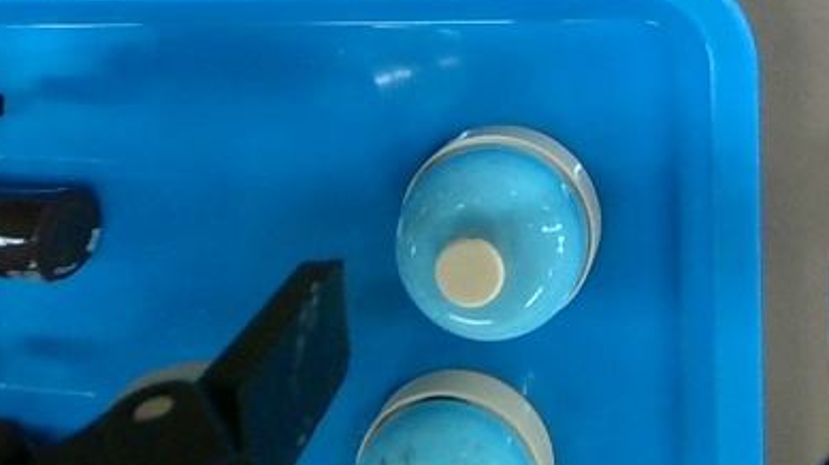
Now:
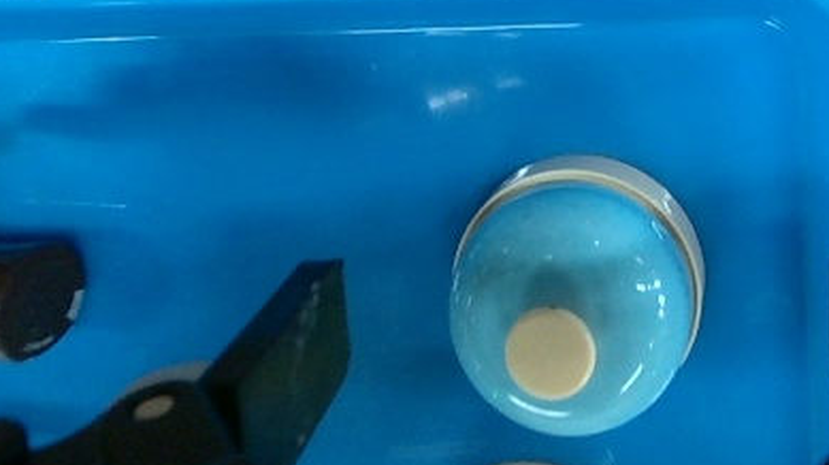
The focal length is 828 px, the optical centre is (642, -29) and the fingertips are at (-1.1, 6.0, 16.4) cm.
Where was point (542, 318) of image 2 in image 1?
[463, 245]
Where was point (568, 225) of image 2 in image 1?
[491, 178]
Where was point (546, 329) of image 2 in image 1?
[467, 254]
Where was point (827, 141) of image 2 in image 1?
[692, 118]
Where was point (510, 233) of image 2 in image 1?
[444, 183]
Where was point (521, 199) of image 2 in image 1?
[454, 157]
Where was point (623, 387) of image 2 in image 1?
[528, 302]
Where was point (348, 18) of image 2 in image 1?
[317, 13]
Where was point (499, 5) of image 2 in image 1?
[441, 5]
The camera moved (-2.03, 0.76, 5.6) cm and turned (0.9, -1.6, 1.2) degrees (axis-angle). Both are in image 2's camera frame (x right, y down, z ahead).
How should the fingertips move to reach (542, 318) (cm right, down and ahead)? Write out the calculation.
In image 1: (463, 245)
Lens distortion: small
Without the rotation = (463, 245) rotated by (-0.9, 1.6, -1.2) degrees = (492, 261)
Shift in y = 261 - 318 = -57 px
Pixels from centre = 261 - (-29) = 290 px
Depth = (focal length * move down - pixels from centre * move ahead) / shift = (828 * 0.76 - 290 * 5.6) / (-57) = (629.28 - 1624) / (-57) = -994.72 / (-57) = 17.5 cm
Right of the camera = (x - centre x) * depth / focal length = (542 - 642) * 17.5 / 828 = -2.1 cm
Down from the camera = (y - centre y) * depth / focal length = (318 - (-29)) * 17.5 / 828 = 7.3 cm
From the fingertips = (right, down, depth) - fingertips = (-2.1, 7.3, 17.5) - (-1.1, 6.0, 16.4) = (-1.0, 1.3, 1.1) cm
Would the fingertips close on that exact spot? maybe
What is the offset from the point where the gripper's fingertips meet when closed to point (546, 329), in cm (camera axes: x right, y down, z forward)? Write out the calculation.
In image 1: (467, 254)
Lens distortion: small
Without the rotation = (467, 254) rotated by (-0.9, 1.6, -1.2) degrees = (496, 270)
Shift in y = 270 - 329 = -59 px
Pixels from centre = 270 - (-29) = 299 px
Depth = (focal length * move down - pixels from centre * move ahead) / shift = (828 * 0.76 - 299 * 5.6) / (-59) = (629.28 - 1674.4) / (-59) = -1045.12 / (-59) = 17.7 cm
Right of the camera = (x - centre x) * depth / focal length = (546 - 642) * 17.7 / 828 = -2.1 cm
Down from the camera = (y - centre y) * depth / focal length = (329 - (-29)) * 17.7 / 828 = 7.7 cm
From the fingertips = (right, down, depth) - fingertips = (-2.1, 7.7, 17.7) - (-1.1, 6.0, 16.4) = (-1.0, 1.7, 1.3) cm
Would the fingertips close on that exact spot? no
